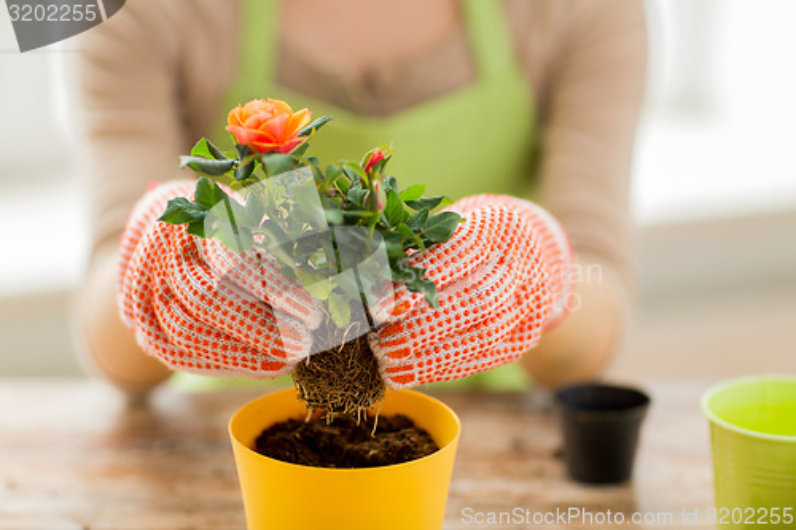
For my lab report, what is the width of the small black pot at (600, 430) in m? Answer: That'd be about 0.069 m.
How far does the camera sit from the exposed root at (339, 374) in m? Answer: Roughly 0.684 m.
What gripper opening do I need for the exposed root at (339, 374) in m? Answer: My estimate is 0.049 m.
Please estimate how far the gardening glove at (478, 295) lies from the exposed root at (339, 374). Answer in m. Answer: Approximately 0.087 m.
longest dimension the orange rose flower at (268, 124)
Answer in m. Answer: Looks like 0.039 m.
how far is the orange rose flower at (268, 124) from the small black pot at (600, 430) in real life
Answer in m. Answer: Close to 0.369 m.
